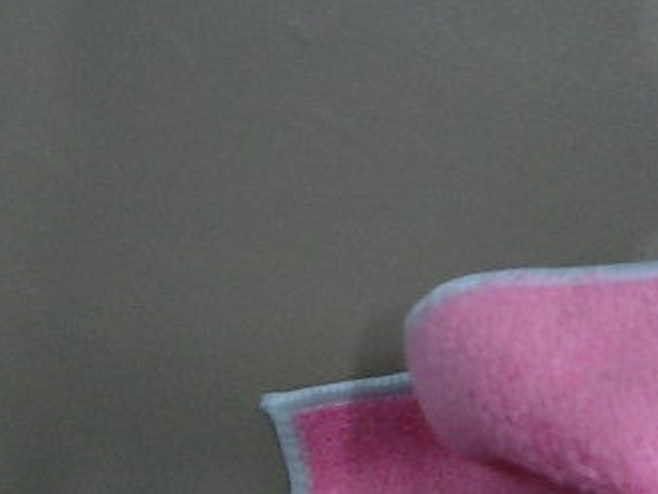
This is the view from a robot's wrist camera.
> how far is the surface at (55, 97) from the surface at (121, 426) in real life
(in meters) Digits only.
0.093
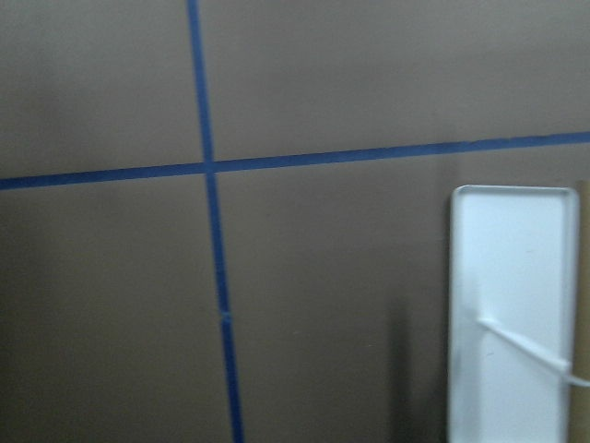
> how far is the surface at (345, 186) from the surface at (252, 43) in real life
(in meters) Digits only.
0.152
